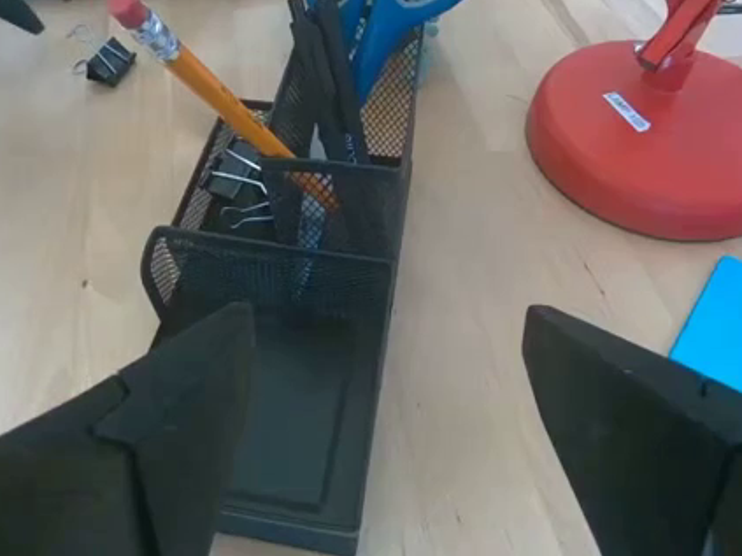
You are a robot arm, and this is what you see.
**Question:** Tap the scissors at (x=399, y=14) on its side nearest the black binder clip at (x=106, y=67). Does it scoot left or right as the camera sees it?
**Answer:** right

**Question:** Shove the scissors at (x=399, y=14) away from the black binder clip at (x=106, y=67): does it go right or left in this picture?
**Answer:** right

